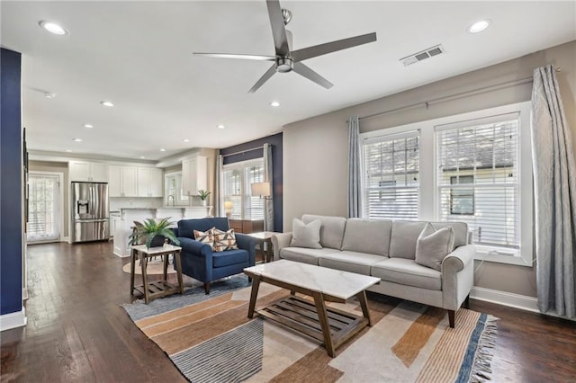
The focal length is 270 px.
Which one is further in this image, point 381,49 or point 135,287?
point 135,287

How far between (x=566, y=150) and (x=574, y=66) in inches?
33.4

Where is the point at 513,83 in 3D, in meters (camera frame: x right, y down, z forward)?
(2.48, -1.19, 2.97)

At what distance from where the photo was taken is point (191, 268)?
11.9 ft

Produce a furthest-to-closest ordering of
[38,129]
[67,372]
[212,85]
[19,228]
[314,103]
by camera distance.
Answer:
[38,129] > [314,103] > [212,85] > [19,228] > [67,372]

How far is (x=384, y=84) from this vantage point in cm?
358

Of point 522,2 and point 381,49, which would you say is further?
point 381,49

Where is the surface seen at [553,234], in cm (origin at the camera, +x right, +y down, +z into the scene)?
(263, 42, 268)

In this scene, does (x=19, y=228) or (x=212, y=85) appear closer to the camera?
(x=19, y=228)

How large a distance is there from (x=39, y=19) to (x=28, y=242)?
26.7 ft

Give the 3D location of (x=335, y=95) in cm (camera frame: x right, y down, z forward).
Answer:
(69, -140, 394)

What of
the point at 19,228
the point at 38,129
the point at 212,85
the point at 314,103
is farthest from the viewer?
the point at 38,129

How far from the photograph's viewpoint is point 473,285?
324 centimetres

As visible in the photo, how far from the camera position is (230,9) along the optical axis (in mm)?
2094

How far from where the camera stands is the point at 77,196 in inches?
309

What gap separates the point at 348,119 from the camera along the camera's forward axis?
440cm

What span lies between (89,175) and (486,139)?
9756mm

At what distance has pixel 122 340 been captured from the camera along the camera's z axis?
2.34 meters

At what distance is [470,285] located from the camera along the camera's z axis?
2.97 m

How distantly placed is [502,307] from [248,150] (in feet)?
18.2

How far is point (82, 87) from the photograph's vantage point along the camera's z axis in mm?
3471

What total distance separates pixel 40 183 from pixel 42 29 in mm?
7644

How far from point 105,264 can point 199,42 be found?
4.61 meters
